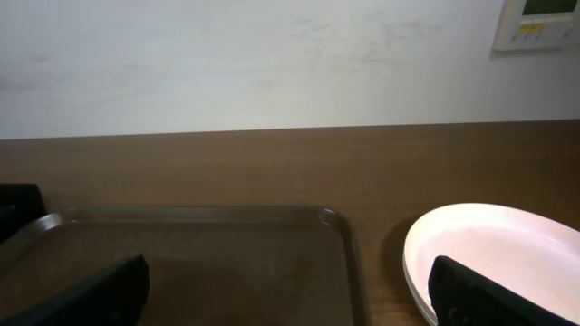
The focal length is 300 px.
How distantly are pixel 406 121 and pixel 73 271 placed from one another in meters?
0.595

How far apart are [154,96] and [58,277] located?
40.0 cm

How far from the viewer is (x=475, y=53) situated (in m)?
0.535

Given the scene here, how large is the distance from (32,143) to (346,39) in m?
0.711

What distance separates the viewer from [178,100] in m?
0.613

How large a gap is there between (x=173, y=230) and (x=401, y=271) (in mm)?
266

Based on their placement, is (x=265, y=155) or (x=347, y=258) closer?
(x=347, y=258)

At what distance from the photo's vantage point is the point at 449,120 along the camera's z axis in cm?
60.0

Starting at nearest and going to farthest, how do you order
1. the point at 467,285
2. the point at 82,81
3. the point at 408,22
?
the point at 467,285
the point at 408,22
the point at 82,81

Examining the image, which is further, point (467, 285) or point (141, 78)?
point (141, 78)

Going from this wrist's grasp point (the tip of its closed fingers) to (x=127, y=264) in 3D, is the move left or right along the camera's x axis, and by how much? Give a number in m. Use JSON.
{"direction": "left", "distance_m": 0.046}

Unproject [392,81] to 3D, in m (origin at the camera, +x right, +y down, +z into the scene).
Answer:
(0.204, -0.157, 0.568)

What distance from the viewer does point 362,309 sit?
0.248 metres

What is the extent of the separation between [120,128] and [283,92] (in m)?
0.374

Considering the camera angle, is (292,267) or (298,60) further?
(298,60)

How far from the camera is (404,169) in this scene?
45.5cm

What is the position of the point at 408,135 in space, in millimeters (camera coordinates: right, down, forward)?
(231, -51, 561)

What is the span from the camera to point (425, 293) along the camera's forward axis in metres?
0.250

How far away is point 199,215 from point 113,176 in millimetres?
223

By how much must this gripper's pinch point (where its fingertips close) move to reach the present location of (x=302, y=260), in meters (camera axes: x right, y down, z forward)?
(0.016, 0.069, 0.214)

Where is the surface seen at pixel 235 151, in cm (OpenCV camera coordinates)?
(-9.7, -1.9, 54.6)

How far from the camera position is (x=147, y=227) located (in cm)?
37.0

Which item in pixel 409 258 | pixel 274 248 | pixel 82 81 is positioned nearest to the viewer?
pixel 409 258

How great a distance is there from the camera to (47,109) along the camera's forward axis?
2.101 ft

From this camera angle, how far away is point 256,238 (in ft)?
1.117

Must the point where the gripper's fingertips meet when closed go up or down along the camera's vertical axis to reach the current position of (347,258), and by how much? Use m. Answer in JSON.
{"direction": "down", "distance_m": 0.065}

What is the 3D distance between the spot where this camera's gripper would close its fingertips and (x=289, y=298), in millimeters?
198
